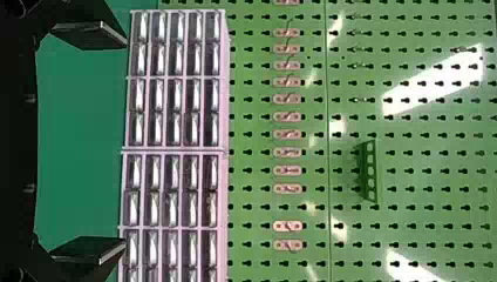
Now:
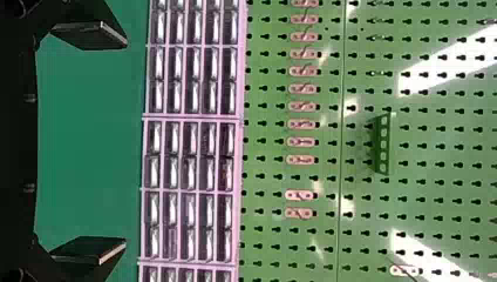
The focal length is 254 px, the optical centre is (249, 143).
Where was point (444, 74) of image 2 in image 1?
[425, 99]
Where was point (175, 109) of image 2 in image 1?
[156, 142]
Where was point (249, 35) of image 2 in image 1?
[232, 65]
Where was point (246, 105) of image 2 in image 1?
[231, 134]
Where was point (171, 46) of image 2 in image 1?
[152, 78]
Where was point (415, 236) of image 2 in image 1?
[409, 265]
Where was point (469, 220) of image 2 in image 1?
[462, 246]
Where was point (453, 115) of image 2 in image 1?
[436, 139]
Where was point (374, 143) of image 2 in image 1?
[361, 170]
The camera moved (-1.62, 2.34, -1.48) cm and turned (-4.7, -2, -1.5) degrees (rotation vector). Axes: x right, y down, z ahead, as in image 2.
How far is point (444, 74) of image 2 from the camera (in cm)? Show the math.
Same point in image 1: (425, 99)
Lens distortion: small
Corrected for the turn = (425, 99) rotated by (4.7, 2, 1.5) degrees = (443, 81)
Shift in y = 81 - 74 = 7 px, too small to triangulate
Depth ≈ 70.3 cm
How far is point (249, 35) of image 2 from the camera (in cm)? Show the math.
Same point in image 1: (232, 65)
Lens distortion: small
Corrected for the turn = (232, 65) rotated by (4.7, 2, 1.5) degrees = (243, 41)
Shift in x = 243 - 249 = -6 px, too small to triangulate
Depth ≈ 73.3 cm
